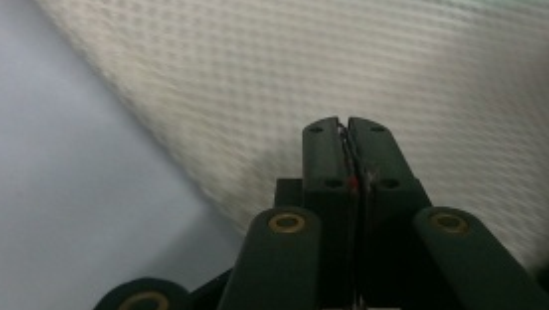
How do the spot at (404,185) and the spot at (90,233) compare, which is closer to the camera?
The spot at (404,185)
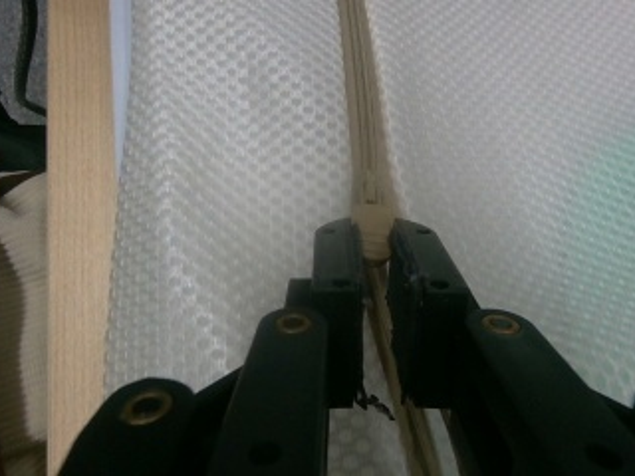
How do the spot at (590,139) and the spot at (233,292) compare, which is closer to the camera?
The spot at (233,292)
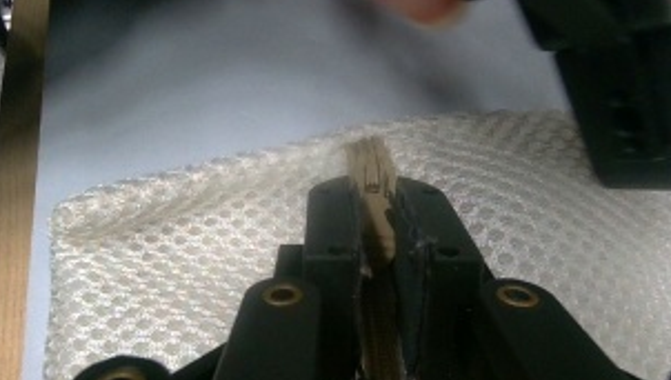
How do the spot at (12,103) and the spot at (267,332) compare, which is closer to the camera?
The spot at (267,332)
